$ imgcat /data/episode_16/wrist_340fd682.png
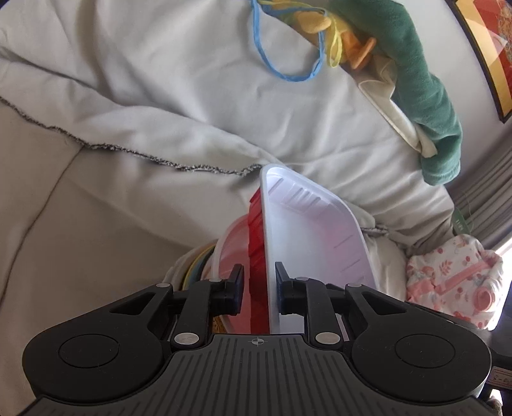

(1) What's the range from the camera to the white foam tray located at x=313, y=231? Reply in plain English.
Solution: The white foam tray located at x=313, y=231 lies at roughly 9 inches from the camera.
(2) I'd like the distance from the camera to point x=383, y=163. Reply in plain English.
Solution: Along the camera's viewing axis, point x=383, y=163 is 22 inches out.
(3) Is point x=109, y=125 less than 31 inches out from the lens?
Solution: Yes
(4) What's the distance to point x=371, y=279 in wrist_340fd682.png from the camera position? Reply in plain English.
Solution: Point x=371, y=279 in wrist_340fd682.png sits 7 inches from the camera.
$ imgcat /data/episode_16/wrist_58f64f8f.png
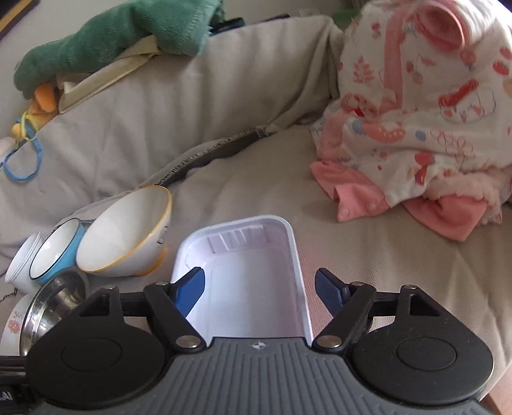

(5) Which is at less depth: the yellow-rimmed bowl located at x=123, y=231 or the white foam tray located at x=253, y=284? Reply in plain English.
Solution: Of the yellow-rimmed bowl located at x=123, y=231 and the white foam tray located at x=253, y=284, nearest the camera position is the white foam tray.
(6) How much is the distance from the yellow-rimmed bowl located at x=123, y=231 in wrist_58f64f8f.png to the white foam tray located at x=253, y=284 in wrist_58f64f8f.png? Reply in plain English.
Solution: Measured in 3D, the distance from the yellow-rimmed bowl located at x=123, y=231 in wrist_58f64f8f.png to the white foam tray located at x=253, y=284 in wrist_58f64f8f.png is 9 inches.
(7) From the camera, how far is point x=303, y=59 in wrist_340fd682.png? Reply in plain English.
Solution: The distance between the lens and point x=303, y=59 in wrist_340fd682.png is 15 inches.
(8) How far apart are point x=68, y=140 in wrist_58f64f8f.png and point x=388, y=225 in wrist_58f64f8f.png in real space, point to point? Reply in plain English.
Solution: The vector from point x=68, y=140 in wrist_58f64f8f.png to point x=388, y=225 in wrist_58f64f8f.png has a length of 25 inches.
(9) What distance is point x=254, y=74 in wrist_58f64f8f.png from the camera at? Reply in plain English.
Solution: The scene depth at point x=254, y=74 in wrist_58f64f8f.png is 18 inches.
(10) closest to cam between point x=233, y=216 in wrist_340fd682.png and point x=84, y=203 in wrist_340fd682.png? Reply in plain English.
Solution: In the depth comparison of point x=233, y=216 in wrist_340fd682.png and point x=84, y=203 in wrist_340fd682.png, the closer one is point x=84, y=203 in wrist_340fd682.png.
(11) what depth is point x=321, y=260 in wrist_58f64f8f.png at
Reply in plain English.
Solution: Along the camera's viewing axis, point x=321, y=260 in wrist_58f64f8f.png is 9 inches out.
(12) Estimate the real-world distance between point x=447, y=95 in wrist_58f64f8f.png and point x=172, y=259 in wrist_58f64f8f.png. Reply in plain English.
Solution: From point x=447, y=95 in wrist_58f64f8f.png to point x=172, y=259 in wrist_58f64f8f.png it is 17 inches.
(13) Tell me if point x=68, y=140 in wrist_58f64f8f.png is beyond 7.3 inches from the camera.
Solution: Yes
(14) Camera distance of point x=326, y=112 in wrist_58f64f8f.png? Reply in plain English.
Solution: The distance between the lens and point x=326, y=112 in wrist_58f64f8f.png is 17 inches.
